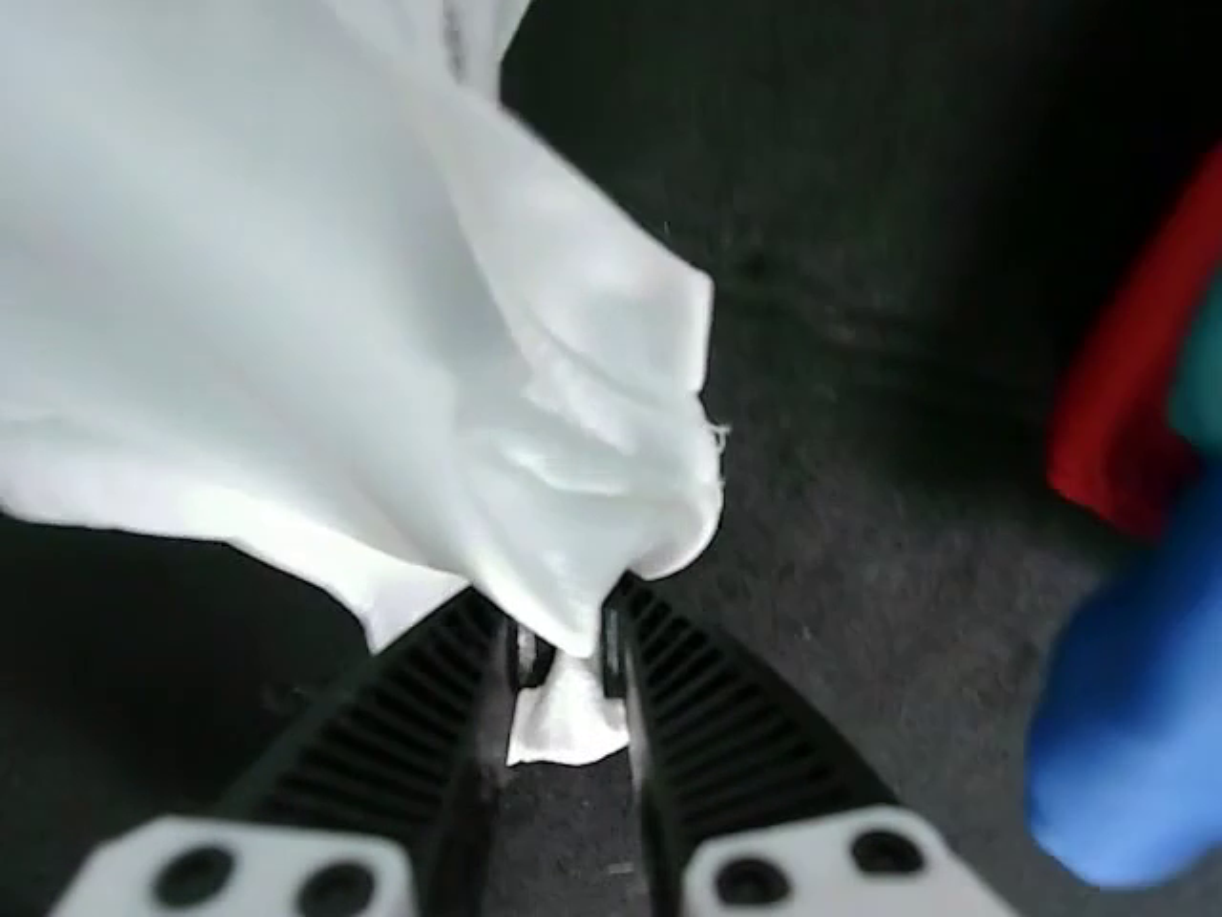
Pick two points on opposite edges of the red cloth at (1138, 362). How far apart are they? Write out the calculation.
Real span ≈ 5.4 cm
Edge pixels: (1103, 518), (1176, 200)
Span in pixels = √((1176 − 1103)² + (518 − 200)²) = 326 px
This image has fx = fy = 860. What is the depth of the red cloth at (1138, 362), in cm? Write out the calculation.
Distance = focal length × real span ÷ span in pixels = 860 × 5.4 ÷ 326 = 14.2 cm
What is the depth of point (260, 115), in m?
0.138
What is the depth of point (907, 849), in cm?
7.6
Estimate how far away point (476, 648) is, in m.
0.111
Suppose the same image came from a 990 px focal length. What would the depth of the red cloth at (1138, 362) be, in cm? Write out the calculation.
Distance = focal length × real span ÷ span in pixels = 990 × 5.4 ÷ 326 = 16.4 cm
